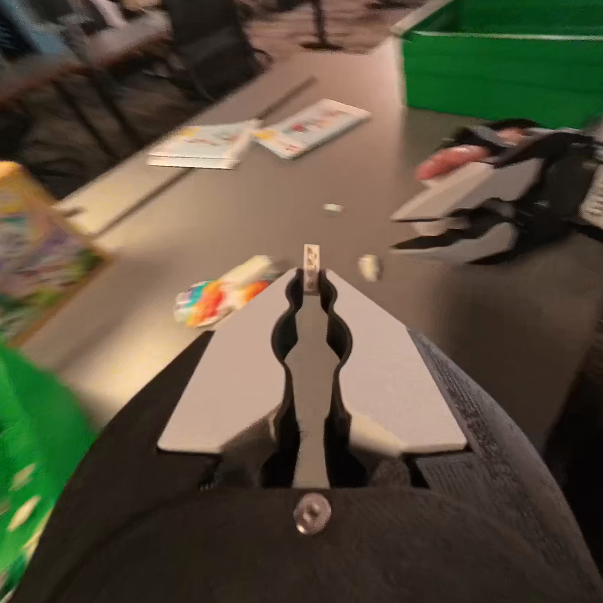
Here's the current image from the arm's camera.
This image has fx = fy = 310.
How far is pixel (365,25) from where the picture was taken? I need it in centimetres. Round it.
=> about 331 centimetres
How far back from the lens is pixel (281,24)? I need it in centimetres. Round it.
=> about 408 centimetres
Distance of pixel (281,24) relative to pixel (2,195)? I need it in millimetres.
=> about 5153 millimetres
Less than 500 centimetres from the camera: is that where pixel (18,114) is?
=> yep
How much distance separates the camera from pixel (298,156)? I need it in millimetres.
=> about 500 millimetres
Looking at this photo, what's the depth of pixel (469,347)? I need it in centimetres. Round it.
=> about 26 centimetres
